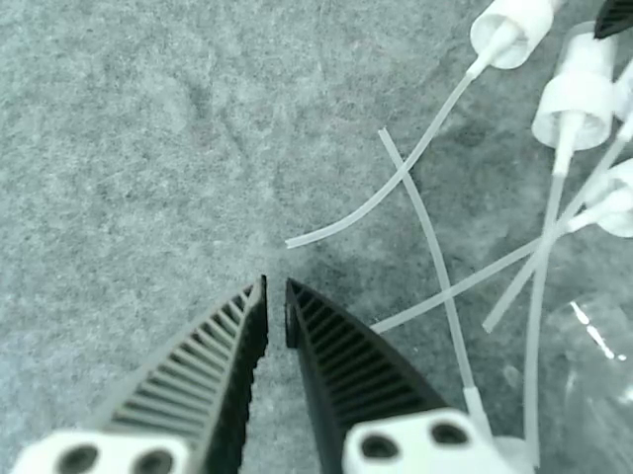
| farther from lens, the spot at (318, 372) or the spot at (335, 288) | spot at (335, 288) |
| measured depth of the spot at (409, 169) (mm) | 157 |
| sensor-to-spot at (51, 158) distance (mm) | 165 |
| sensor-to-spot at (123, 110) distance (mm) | 167 |
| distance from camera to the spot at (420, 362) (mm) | 147 |
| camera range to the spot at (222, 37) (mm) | 170 |
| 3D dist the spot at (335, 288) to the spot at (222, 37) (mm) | 105 |
